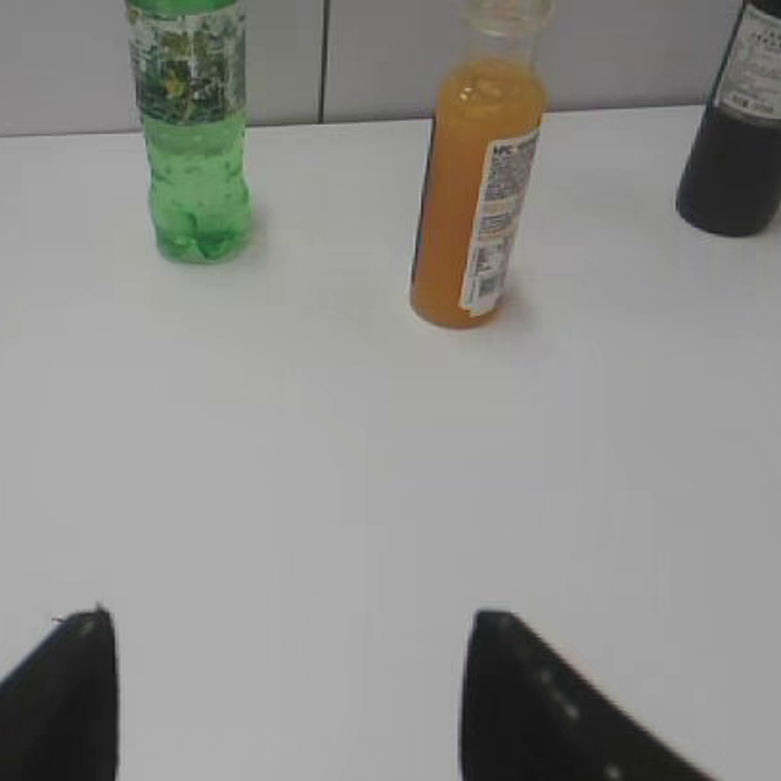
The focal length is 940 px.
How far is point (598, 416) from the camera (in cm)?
47.3
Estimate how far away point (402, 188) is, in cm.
61.7
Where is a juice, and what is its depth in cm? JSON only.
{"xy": [192, 125], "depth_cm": 49.4}
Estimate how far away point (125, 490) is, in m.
0.434
